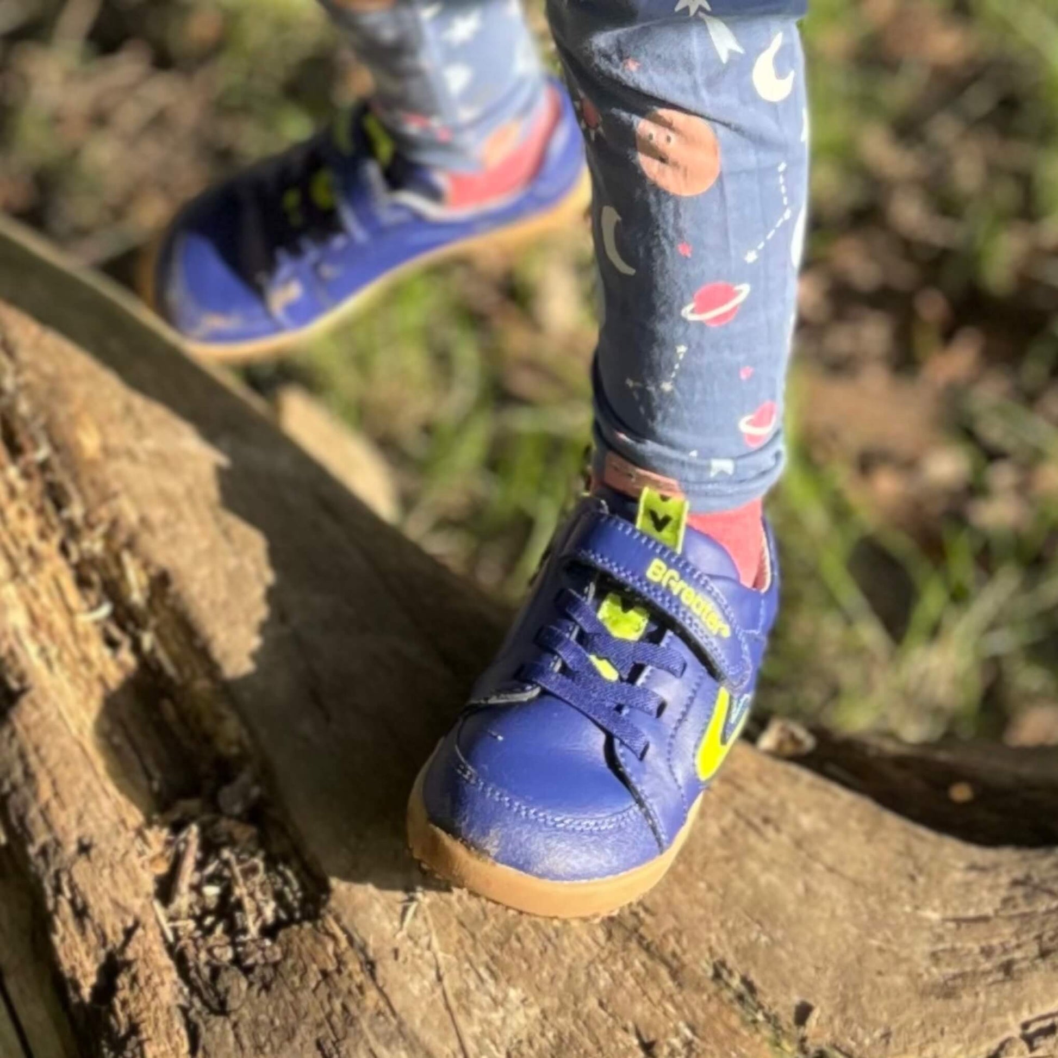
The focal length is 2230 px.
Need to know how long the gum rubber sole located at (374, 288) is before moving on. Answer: 16.8 centimetres
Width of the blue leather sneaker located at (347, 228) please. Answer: 6.0 centimetres
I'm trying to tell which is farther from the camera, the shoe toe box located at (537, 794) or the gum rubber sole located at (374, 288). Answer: the gum rubber sole
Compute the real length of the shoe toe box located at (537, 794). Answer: 6.5 centimetres
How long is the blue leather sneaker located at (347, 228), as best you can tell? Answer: 16.9 centimetres
